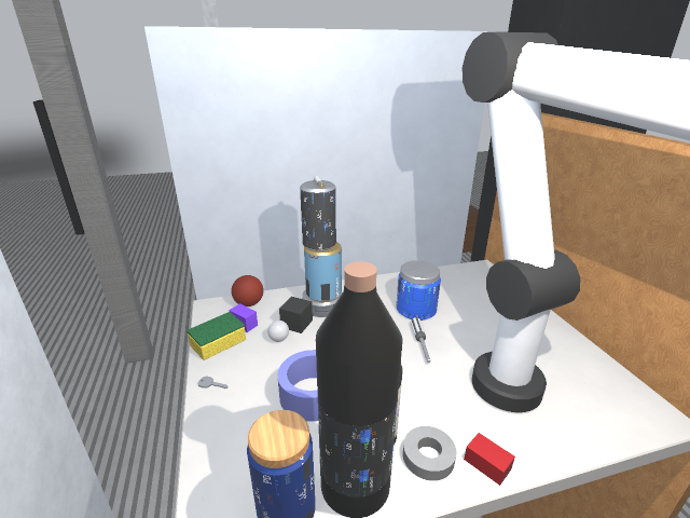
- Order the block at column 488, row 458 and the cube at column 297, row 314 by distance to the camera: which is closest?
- The block is the nearer one.
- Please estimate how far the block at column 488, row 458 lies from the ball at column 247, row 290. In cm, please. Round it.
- That's roughly 53cm.
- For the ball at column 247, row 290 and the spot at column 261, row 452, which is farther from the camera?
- The ball at column 247, row 290 is farther.
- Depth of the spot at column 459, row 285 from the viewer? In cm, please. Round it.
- About 96cm.
